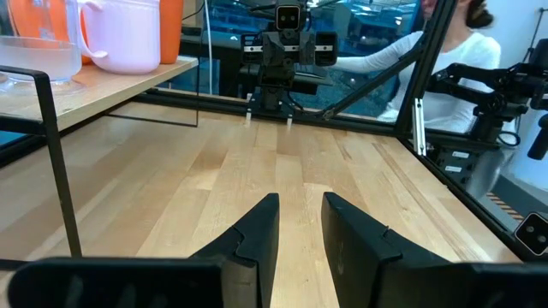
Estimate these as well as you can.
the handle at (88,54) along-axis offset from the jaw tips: 23.5 centimeters
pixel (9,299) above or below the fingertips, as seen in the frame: below
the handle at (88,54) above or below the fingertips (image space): above
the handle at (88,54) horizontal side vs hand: left
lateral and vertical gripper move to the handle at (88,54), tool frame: 22.4 centimeters left, 5.9 centimeters up
